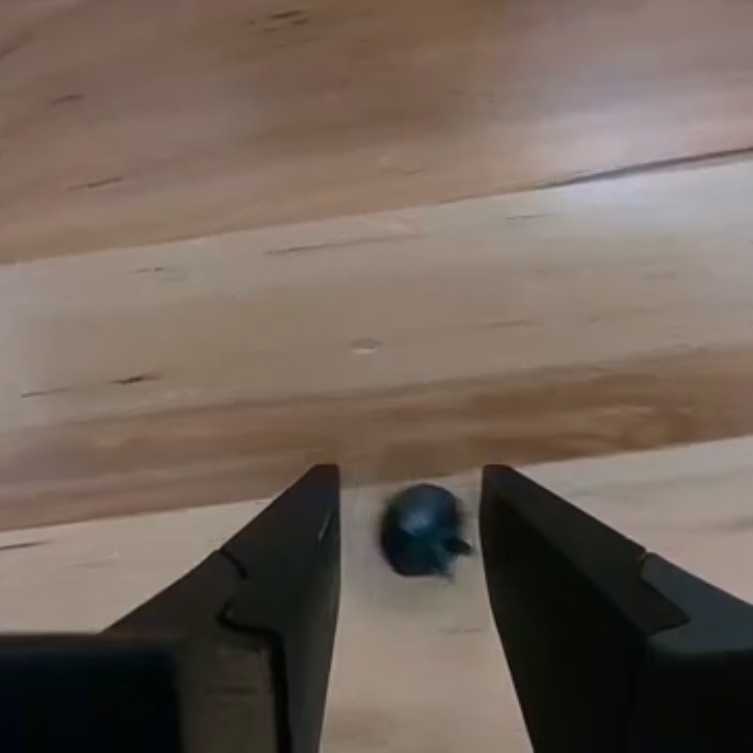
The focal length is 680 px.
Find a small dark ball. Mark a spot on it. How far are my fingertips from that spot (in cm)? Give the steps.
Where the fingertips would meet: pixel (422, 500), depth ≈ 11.0 cm
Small dark ball: pixel (423, 544), depth ≈ 11.5 cm
Forward = object depth - fingertip depth = 11.5 - 11.0 = 0.5 cm
Right of the fingertips ≈ 0.1 cm
Down from the fingertips ≈ 0.8 cm
Distance = sqrt(forward^2 + right^2 + down^2) = sqrt(0.5^2 + 0.1^2 + 0.8^2) = 0.9 cm
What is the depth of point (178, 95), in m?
0.09
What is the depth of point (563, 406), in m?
0.11
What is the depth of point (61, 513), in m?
0.11
